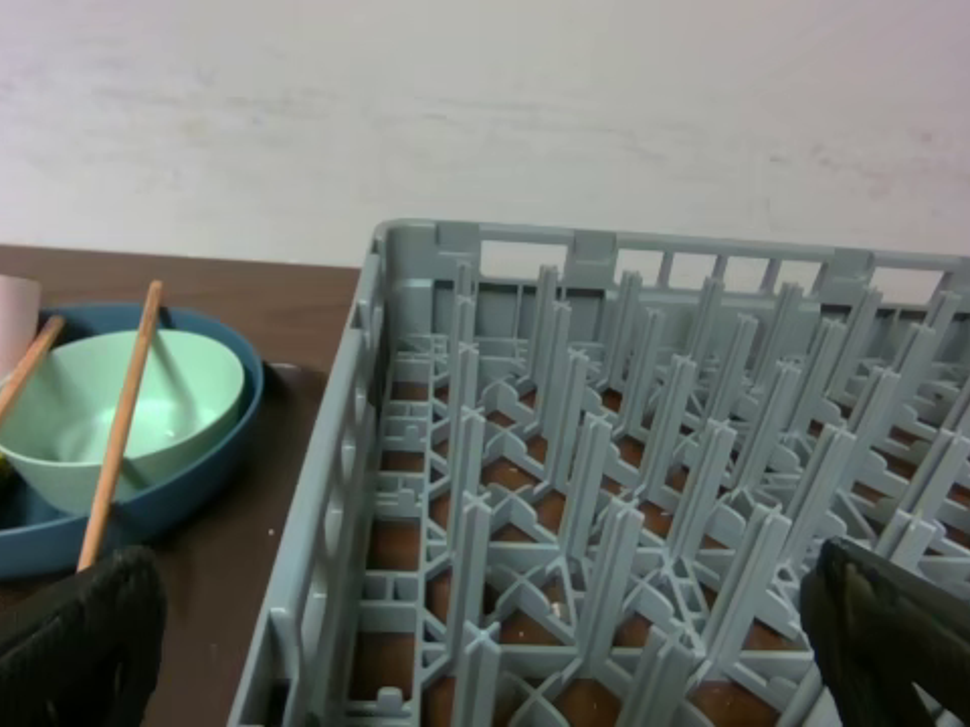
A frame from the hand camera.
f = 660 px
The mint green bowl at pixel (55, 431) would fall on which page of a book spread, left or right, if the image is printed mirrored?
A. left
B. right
B
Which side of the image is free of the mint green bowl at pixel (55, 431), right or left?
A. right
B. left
A
